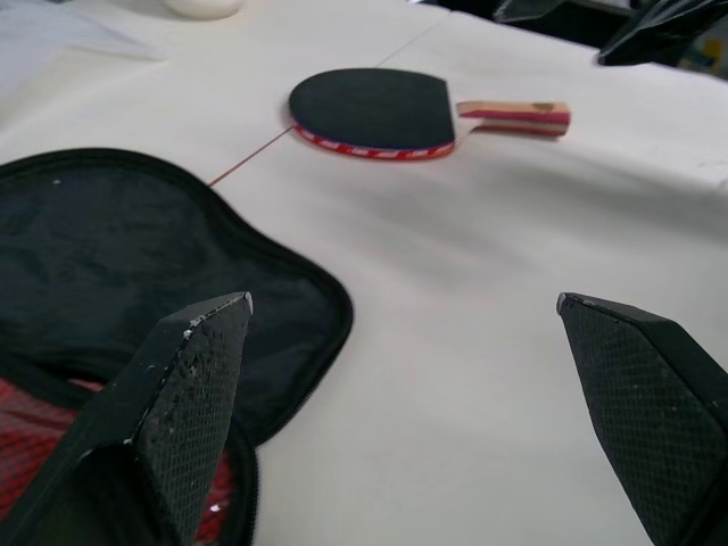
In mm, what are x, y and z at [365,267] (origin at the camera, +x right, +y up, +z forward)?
(2, 5, 271)

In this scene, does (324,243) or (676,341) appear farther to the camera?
(324,243)

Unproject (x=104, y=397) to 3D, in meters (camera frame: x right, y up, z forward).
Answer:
(-0.036, -0.017, 0.061)

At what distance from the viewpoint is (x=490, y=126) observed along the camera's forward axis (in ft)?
1.33

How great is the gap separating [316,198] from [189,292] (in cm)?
11.3

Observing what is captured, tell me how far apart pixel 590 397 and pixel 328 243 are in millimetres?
211

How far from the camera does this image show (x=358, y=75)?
0.44 metres

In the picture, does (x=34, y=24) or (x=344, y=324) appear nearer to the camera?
(x=344, y=324)

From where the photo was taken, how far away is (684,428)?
63mm

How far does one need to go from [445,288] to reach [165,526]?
217 millimetres

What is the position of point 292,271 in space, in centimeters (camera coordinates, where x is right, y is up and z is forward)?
(-4.0, 0.3, 25.9)

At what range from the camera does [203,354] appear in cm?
7.5

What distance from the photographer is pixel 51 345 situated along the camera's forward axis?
217 millimetres

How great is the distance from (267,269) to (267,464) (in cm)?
11.0

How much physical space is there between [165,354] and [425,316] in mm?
193

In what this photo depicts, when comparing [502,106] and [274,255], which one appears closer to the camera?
[274,255]

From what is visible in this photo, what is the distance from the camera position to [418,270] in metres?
0.27

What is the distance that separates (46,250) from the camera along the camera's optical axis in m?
0.26

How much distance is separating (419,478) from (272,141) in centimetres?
28.0

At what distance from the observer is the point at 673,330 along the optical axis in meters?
0.07

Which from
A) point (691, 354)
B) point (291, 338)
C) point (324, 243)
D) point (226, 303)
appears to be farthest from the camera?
point (324, 243)

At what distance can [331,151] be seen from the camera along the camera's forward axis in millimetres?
360

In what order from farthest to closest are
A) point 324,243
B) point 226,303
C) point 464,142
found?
point 464,142
point 324,243
point 226,303
